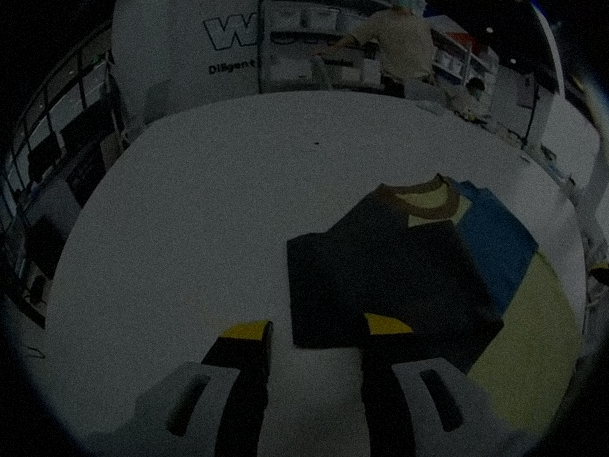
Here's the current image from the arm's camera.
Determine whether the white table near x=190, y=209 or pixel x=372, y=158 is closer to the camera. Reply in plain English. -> Out of the white table near x=190, y=209 and pixel x=372, y=158, closest to the camera is the white table near x=190, y=209.
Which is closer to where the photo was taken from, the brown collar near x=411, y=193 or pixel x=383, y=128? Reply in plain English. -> Between the brown collar near x=411, y=193 and pixel x=383, y=128, the one that comes first in depth is the brown collar near x=411, y=193.
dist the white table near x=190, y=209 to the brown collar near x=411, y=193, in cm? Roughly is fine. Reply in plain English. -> Taking depth into account, the white table near x=190, y=209 and the brown collar near x=411, y=193 are 26 cm apart.
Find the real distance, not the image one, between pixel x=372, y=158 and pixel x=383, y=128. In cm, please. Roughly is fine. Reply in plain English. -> Measured point to point, pixel x=372, y=158 and pixel x=383, y=128 are 18 cm apart.
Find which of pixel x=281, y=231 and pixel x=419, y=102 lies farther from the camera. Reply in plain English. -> Comparing pixel x=281, y=231 with pixel x=419, y=102, the object at greater depth is pixel x=419, y=102.
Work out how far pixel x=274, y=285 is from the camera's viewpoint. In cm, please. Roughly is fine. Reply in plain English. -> The image puts pixel x=274, y=285 at a depth of 14 cm.
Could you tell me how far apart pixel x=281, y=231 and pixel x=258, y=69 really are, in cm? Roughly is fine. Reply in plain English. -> The distance separating pixel x=281, y=231 and pixel x=258, y=69 is roughly 245 cm.
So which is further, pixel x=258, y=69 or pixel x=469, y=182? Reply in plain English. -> Comparing pixel x=469, y=182 and pixel x=258, y=69, the more distant object is pixel x=258, y=69.
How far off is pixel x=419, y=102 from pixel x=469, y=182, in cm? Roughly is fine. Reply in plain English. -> The direct distance between pixel x=469, y=182 and pixel x=419, y=102 works out to 77 cm.
